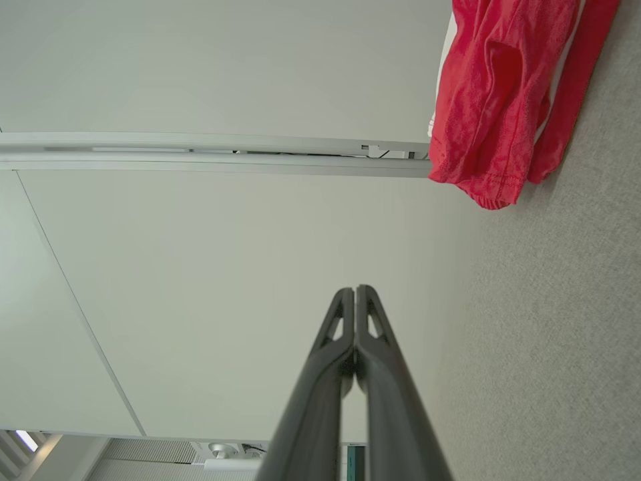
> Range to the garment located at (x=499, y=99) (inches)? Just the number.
7.5
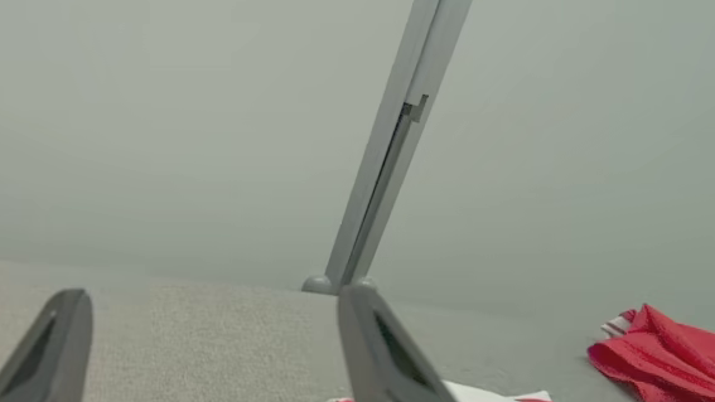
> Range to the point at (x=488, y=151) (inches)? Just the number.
33.0
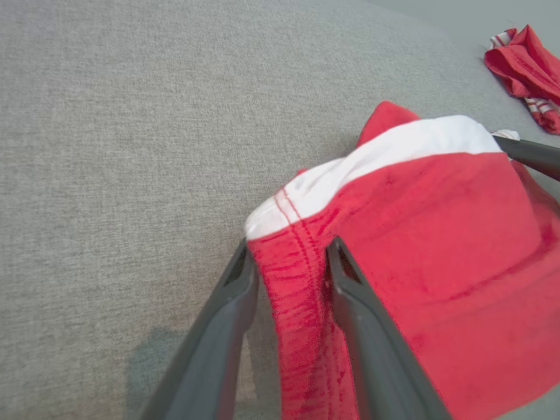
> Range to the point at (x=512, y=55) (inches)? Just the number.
12.7
